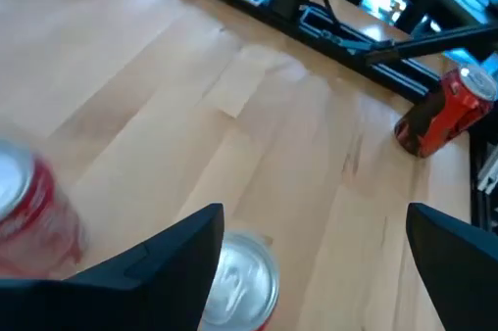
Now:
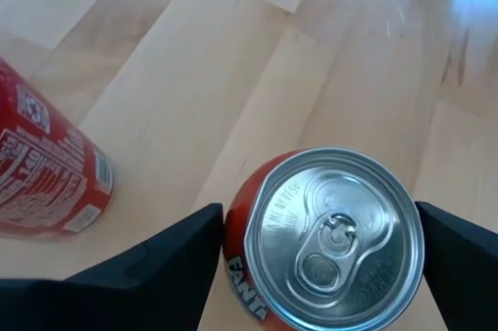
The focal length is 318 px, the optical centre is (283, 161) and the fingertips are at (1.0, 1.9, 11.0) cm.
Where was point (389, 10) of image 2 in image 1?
[307, 118]
